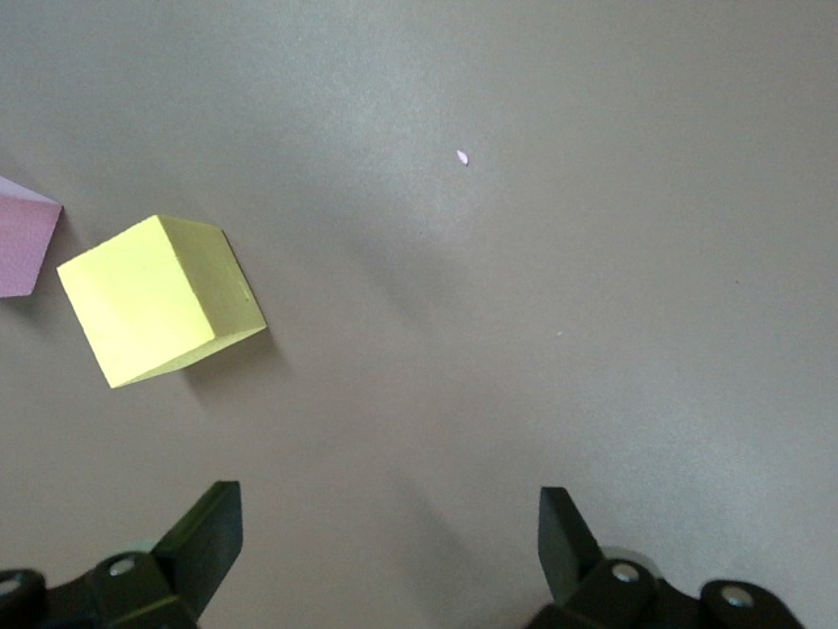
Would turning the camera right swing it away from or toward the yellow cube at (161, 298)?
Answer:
away from
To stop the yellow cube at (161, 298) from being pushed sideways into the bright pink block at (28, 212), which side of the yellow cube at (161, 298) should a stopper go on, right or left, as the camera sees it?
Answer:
left
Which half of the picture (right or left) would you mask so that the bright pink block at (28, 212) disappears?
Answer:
left
